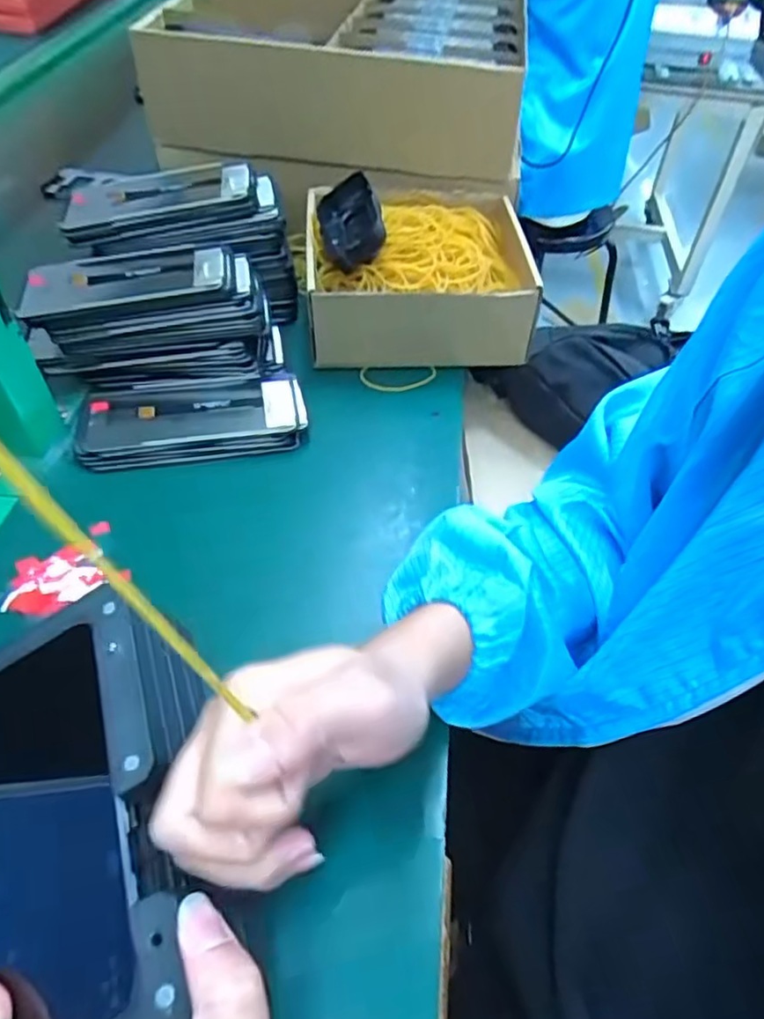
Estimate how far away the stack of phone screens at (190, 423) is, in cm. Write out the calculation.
Edges: (74, 436), (306, 411)
Physical span ≈ 18.3 cm
Apparent span = sqrt((306 - 74)^2 + (436 - 411)^2) = 233 px
Focal length ≈ 630 px
Depth = focal length * physical span / apparent span = 630 * 18.3 / 233 = 49.5 cm
